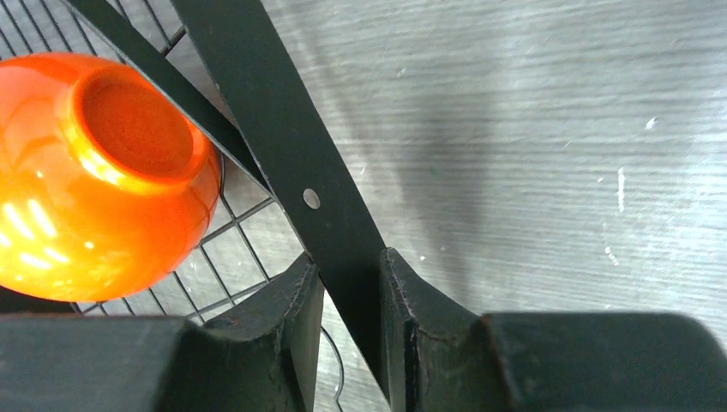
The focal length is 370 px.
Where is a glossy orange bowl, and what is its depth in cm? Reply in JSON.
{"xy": [110, 166], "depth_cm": 12.7}
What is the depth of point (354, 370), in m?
0.218
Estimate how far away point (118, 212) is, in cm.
13.4
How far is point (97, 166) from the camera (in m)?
0.128
